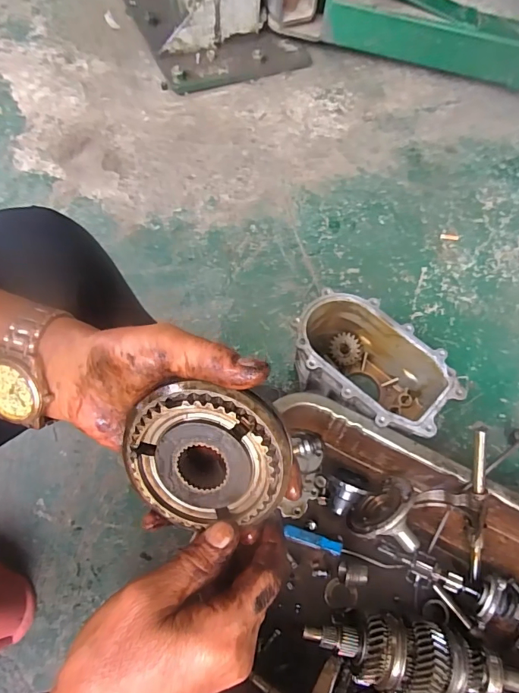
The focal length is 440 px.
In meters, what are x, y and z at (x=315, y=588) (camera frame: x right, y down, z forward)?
(0.084, 0.367, 0.606)

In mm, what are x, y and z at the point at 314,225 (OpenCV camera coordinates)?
(116, -233, 980)

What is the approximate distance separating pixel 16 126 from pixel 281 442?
112.5cm

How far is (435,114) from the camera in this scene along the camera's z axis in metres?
1.17

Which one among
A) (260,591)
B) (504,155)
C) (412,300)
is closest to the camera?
(260,591)

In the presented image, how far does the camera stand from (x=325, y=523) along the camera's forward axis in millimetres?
649

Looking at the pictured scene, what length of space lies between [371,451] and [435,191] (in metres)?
0.65

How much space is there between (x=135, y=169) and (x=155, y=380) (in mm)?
905

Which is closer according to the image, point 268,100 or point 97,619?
point 97,619

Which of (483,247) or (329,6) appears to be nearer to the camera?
(483,247)

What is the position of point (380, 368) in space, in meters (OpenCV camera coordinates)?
(0.214, 0.050, 0.782)

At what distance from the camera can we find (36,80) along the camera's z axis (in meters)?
1.14

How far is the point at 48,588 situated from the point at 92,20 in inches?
52.00

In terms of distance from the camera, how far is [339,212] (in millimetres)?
1004

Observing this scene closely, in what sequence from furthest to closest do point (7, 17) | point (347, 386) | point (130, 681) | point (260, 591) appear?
point (7, 17) → point (347, 386) → point (260, 591) → point (130, 681)

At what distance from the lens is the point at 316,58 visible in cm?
123.4

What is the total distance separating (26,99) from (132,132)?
0.25 m

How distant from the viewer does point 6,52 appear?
3.842 ft

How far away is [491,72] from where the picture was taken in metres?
1.16

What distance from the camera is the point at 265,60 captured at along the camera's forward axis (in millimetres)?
1184

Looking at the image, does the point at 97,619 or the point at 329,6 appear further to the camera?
the point at 329,6

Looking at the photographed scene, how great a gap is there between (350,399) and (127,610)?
506mm

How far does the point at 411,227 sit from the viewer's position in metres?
0.99
